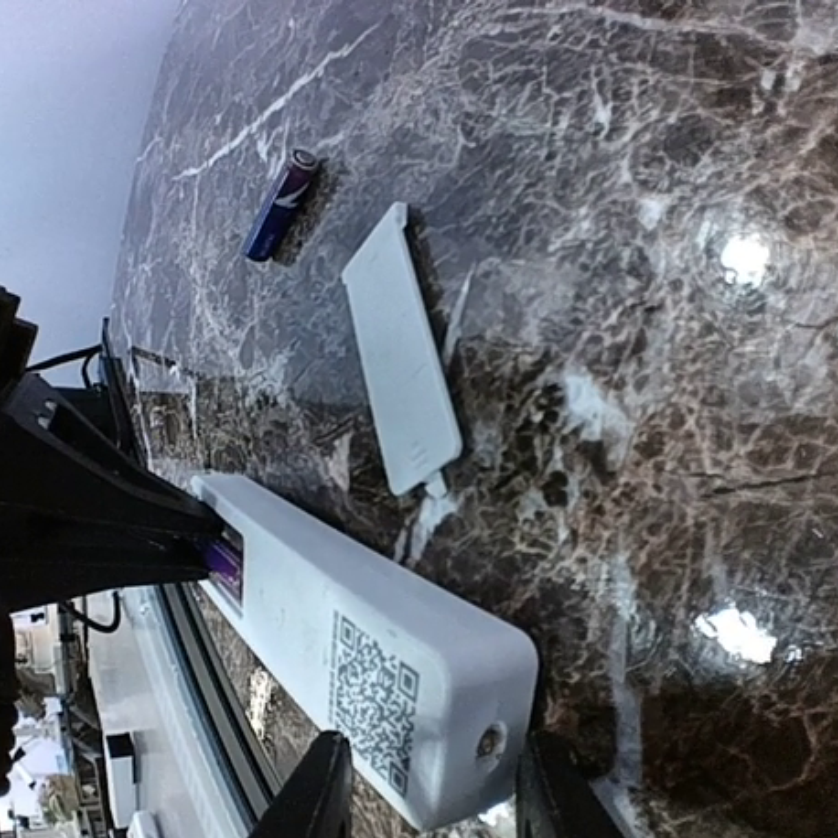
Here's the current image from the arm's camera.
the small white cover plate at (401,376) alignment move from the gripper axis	0.7 cm left, then 4.3 cm up
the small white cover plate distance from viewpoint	12.9 cm
